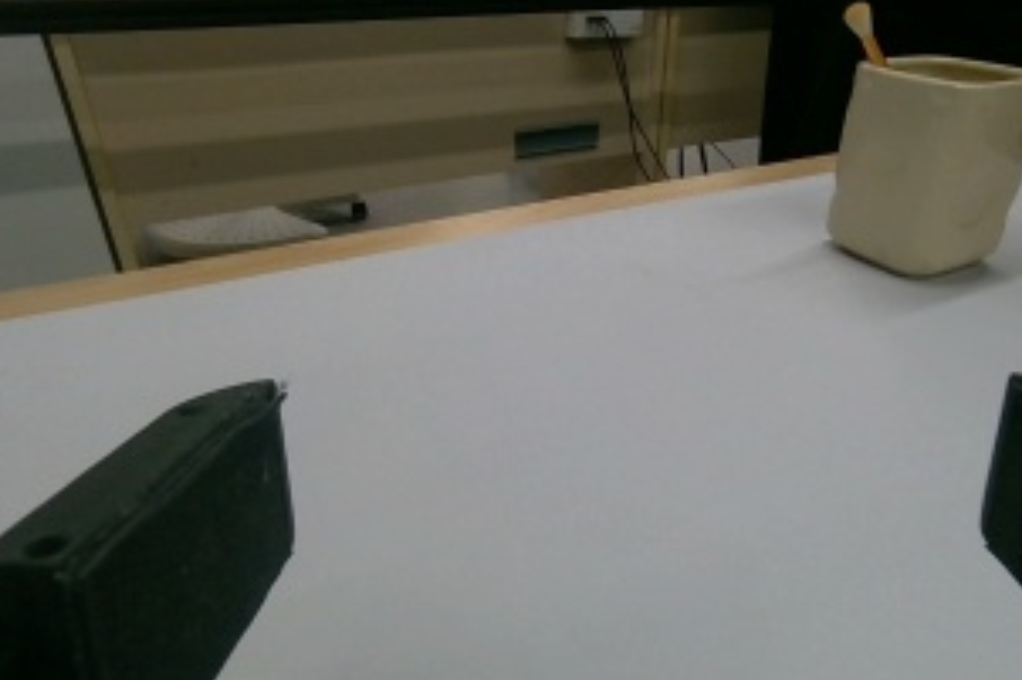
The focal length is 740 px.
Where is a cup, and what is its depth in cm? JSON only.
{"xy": [945, 113], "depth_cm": 37.2}
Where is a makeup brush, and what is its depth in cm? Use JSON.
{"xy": [874, 59], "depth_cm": 40.4}
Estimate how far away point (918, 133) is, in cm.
38.4
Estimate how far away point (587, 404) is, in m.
0.306
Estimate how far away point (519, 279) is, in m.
0.415
